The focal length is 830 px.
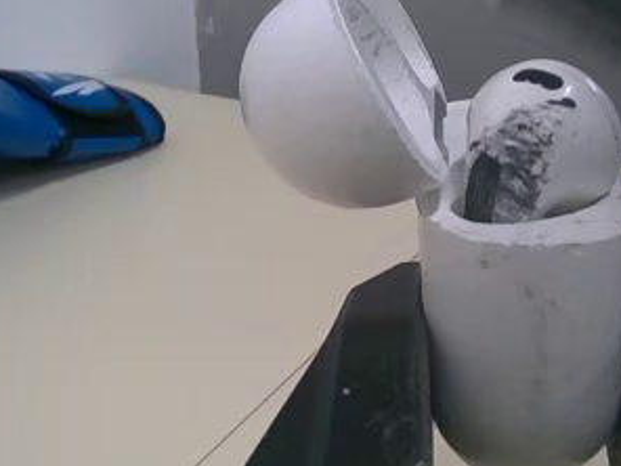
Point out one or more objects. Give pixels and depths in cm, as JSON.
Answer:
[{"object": "earbud case", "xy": [531, 250], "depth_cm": 6.5}]

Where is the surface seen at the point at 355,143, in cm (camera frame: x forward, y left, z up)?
(6.8, -0.4, 0.7)

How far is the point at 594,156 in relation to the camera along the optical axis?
0.069 m

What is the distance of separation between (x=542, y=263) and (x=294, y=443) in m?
0.025

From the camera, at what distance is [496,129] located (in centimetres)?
7.0

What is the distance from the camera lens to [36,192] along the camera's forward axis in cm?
56.9

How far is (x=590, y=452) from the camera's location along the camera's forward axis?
2.97 inches

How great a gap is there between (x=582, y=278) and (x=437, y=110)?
0.070ft

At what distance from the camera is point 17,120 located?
566mm

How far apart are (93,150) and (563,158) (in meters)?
0.591

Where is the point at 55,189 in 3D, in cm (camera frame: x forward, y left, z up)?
(57.3, 16.4, 2.8)

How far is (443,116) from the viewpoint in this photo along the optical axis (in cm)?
7.8

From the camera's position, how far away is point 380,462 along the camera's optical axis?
2.46 inches

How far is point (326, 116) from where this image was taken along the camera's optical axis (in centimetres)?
6.7
